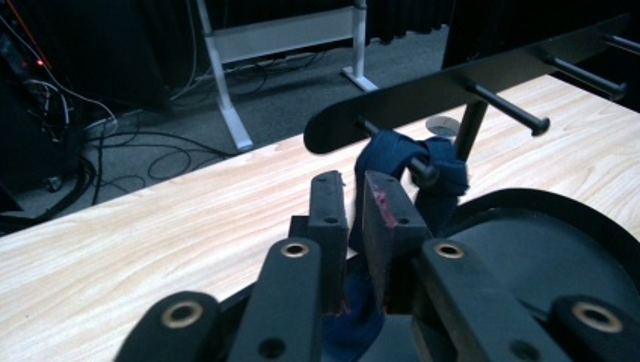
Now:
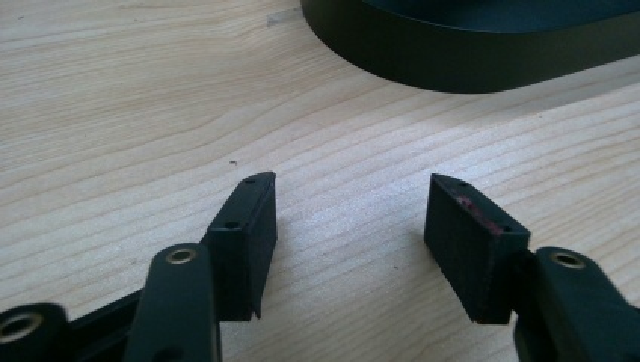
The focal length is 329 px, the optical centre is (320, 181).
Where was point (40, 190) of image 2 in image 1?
out of view
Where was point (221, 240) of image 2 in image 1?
on the gripper
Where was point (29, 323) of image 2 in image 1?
on the gripper
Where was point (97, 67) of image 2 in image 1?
out of view
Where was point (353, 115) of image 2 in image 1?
out of view
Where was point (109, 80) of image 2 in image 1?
out of view
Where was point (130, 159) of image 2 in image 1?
out of view
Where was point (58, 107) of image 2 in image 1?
out of view
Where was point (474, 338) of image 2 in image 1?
out of view
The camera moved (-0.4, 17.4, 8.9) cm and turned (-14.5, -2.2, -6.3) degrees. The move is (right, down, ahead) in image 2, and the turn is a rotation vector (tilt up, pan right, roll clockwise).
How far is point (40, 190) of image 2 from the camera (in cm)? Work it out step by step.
Same point in image 1: out of view, so can't triangulate
Estimated depth: about 11.6 cm
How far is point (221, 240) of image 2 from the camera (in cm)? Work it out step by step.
Same point in image 1: it moves with the camera, so can't triangulate
Estimated depth: about 6.8 cm
